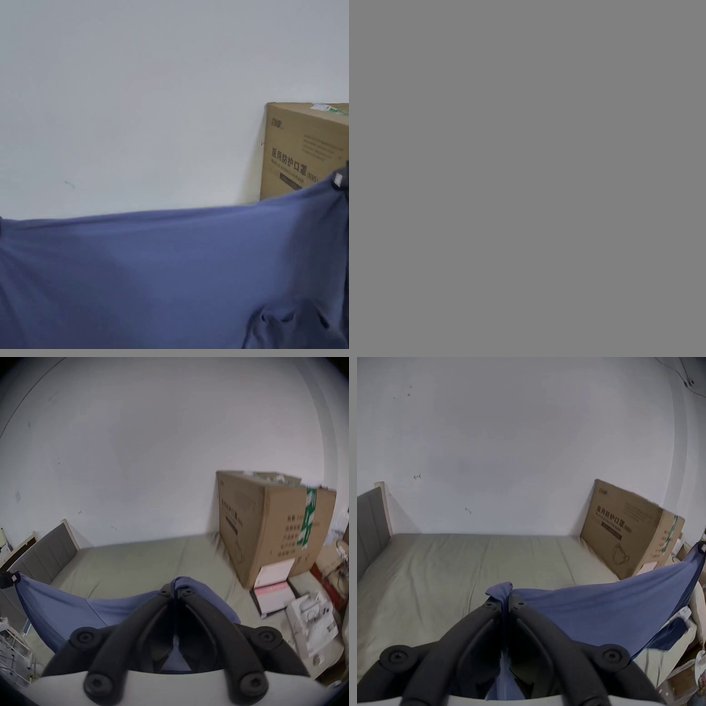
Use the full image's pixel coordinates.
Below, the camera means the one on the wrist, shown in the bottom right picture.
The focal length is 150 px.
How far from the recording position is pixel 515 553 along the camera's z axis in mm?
884

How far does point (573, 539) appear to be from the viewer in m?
1.220

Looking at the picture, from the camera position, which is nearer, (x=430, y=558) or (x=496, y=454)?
(x=430, y=558)

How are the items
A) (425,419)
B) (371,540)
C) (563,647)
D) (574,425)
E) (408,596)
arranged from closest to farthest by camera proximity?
(563,647) → (408,596) → (371,540) → (425,419) → (574,425)

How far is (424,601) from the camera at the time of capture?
0.450 m

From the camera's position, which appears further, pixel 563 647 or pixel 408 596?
pixel 408 596

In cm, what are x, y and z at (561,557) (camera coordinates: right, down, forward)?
(19.4, 16.2, 94.6)

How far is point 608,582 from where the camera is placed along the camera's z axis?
80.3 centimetres

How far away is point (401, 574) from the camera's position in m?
0.509

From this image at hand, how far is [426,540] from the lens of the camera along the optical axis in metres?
0.802

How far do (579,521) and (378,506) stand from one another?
57.41 inches

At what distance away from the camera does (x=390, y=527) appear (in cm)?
73.8

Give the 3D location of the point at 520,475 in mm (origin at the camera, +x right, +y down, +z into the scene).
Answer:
(-65, -355, 914)

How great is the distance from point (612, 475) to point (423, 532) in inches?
60.53

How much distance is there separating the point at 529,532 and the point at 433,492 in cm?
72.4

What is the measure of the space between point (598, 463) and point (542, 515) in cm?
60.2

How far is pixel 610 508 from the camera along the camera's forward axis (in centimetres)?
99.6

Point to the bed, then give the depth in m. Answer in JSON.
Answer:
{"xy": [458, 571], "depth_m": 0.649}
